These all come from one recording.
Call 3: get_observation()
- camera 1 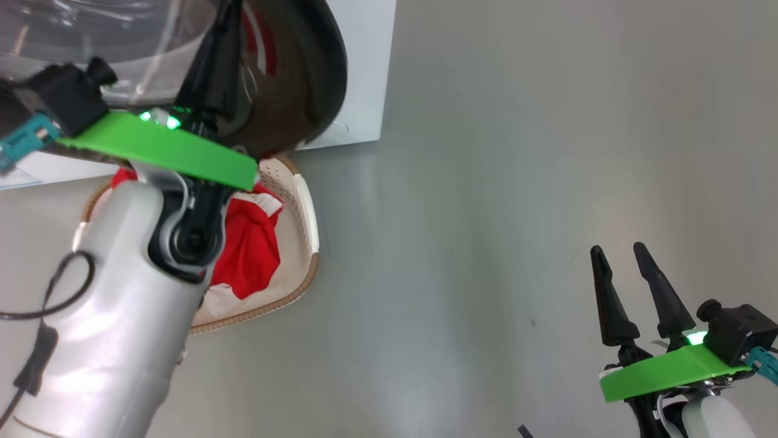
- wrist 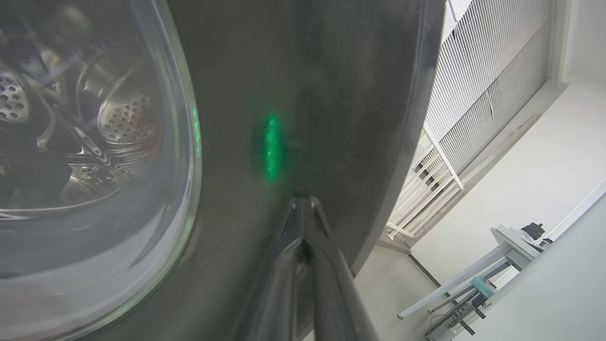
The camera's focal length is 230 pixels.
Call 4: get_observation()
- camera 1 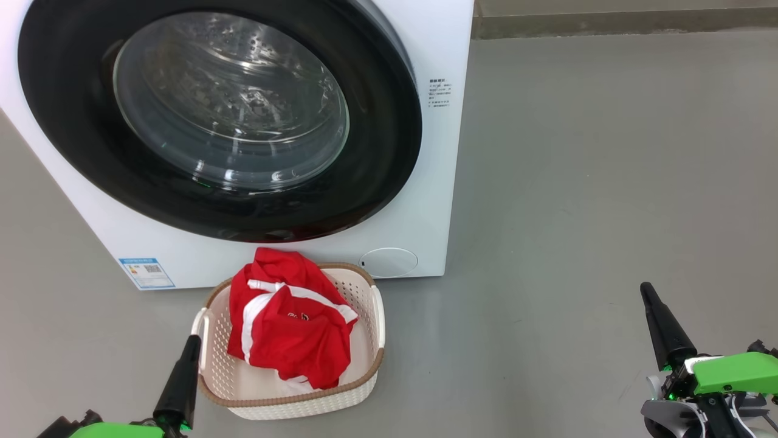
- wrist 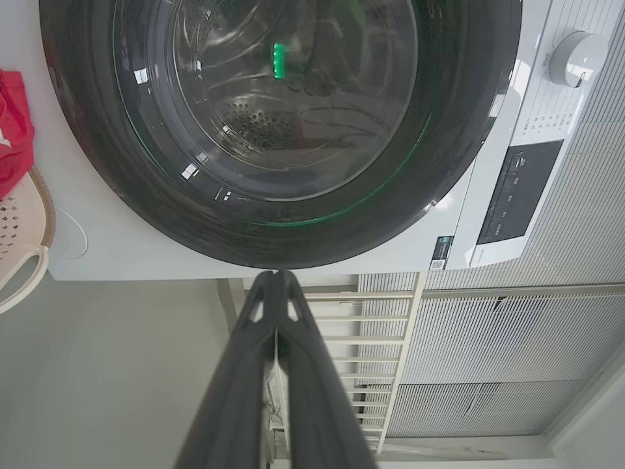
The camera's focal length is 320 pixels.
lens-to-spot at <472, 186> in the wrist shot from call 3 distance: 201.0 centimeters
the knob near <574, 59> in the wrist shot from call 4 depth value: 35.3 centimeters
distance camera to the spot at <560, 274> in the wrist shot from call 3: 78.9 centimeters
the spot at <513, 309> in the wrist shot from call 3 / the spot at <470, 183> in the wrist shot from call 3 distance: 141.4 centimeters
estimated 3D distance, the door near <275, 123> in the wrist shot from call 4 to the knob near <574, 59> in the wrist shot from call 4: 33.7 centimeters
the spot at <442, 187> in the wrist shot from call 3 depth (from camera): 203.7 centimeters
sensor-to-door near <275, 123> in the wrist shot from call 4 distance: 41.0 centimeters
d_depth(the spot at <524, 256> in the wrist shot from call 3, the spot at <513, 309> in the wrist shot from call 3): 14.3 centimeters
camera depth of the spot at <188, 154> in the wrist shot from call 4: 40.3 centimeters
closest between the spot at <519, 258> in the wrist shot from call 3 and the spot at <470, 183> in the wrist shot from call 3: The spot at <519, 258> in the wrist shot from call 3
